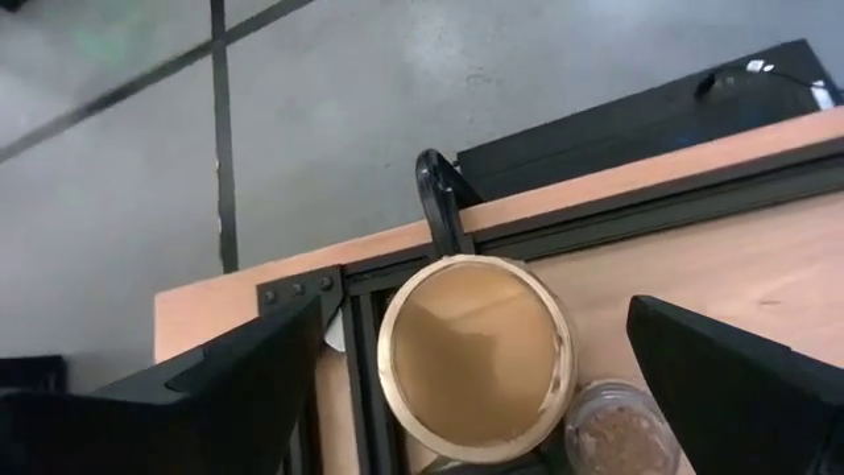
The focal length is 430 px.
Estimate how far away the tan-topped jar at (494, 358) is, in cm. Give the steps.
Real size ≈ 5.7 cm
Edge pixels: (377, 358), (574, 358)
Apparent size = 574 - 377 = 197 px
Distance = focal length × real size / apparent size = 430 × 5.7 / 197 = 12.4 cm
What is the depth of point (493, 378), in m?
0.128
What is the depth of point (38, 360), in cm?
153.1
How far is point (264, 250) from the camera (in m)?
1.423
